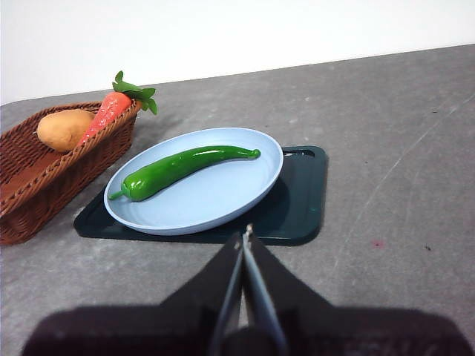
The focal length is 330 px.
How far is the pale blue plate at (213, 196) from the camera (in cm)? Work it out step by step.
Real span ≈ 18.8 cm
Edges: (105, 206), (283, 158)
Span in the image = √((283 − 105)² + (206 − 158)²) = 184 px
Depth = focal length × real span ÷ span in the image = 330 × 18.8 ÷ 184 = 33.7 cm
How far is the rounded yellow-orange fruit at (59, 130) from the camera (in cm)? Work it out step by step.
Real span ≈ 6.3 cm
Edges: (51, 147), (71, 110)
Span in the image = √((71 − 51)² + (147 − 110)²) = 42 px
Depth = focal length × real span ÷ span in the image = 330 × 6.3 ÷ 42 = 49.5 cm
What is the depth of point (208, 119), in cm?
56.3
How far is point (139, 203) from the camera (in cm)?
37.2
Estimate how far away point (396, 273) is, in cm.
24.9
